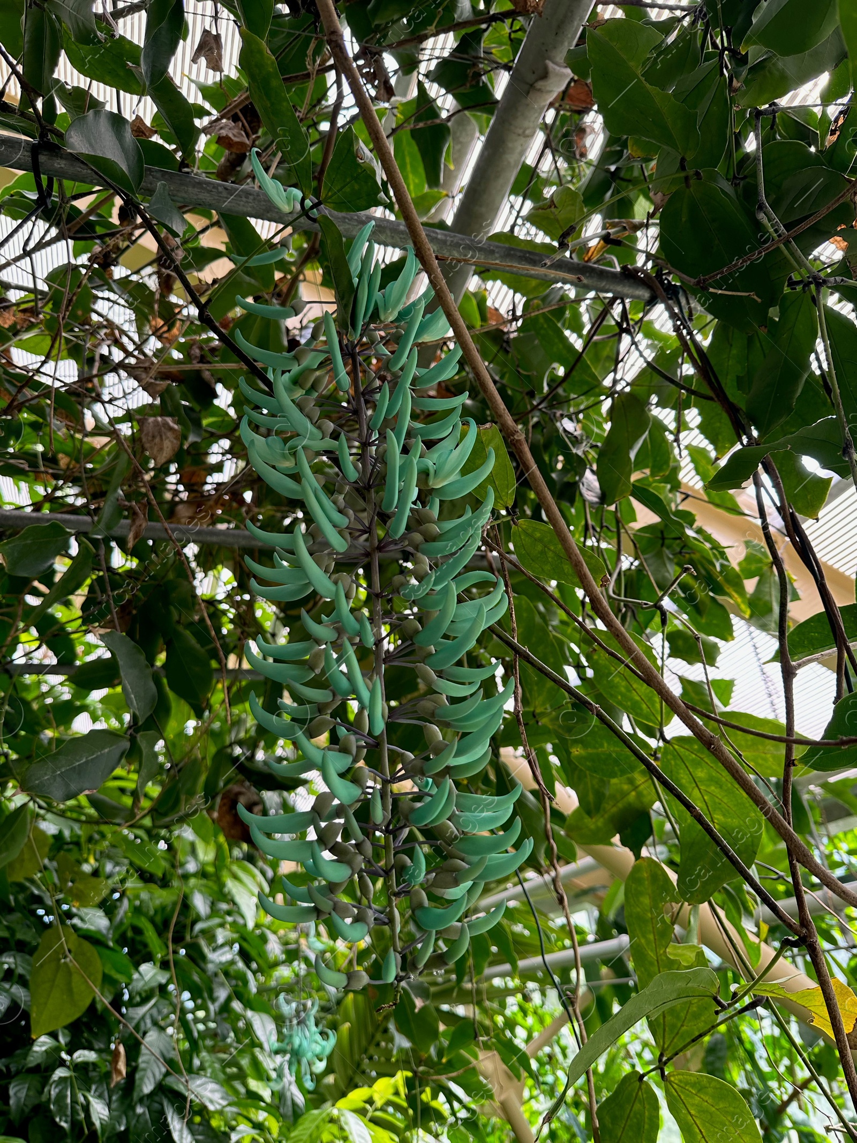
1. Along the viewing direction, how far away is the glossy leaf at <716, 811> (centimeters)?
I'd say 103.7 cm.
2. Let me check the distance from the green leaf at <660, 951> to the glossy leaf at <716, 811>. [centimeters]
Best guess: 12.6 cm.
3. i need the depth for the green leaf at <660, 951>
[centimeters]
Estimated at 101.8 cm.
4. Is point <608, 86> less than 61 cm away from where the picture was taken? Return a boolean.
false
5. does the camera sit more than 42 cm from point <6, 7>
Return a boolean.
true
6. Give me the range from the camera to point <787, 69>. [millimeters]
Looks like 965 mm.
